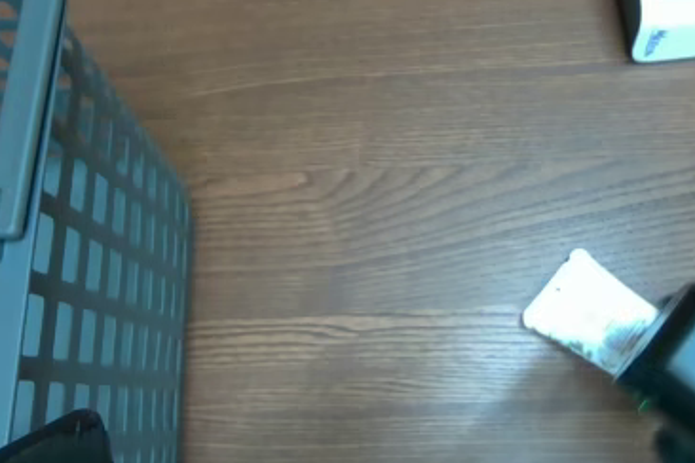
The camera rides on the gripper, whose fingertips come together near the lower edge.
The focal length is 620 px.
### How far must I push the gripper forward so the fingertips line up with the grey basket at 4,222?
Still 0.133 m.

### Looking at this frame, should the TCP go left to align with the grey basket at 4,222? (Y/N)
Y

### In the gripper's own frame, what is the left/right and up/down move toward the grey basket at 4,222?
It's 0.155 m left and 0.026 m down.

